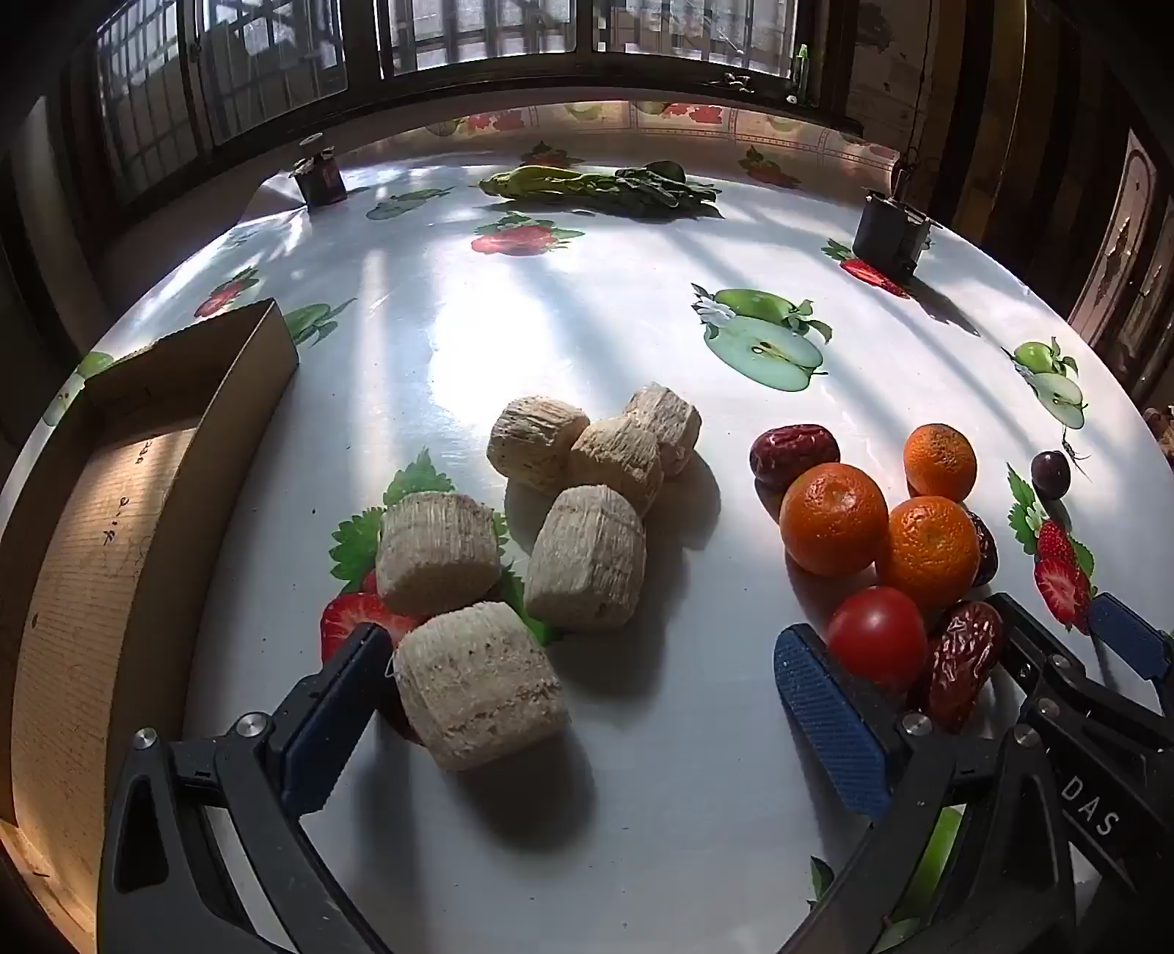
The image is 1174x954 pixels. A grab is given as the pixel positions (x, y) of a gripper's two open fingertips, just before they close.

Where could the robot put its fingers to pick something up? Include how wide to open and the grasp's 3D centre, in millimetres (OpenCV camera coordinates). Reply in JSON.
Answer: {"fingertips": [[465, 539], [752, 492]], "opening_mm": 88, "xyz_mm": [9, 6, 130]}

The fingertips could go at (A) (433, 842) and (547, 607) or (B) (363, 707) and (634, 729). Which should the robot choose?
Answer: B

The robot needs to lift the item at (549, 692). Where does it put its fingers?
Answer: [[379, 680], [616, 686]]

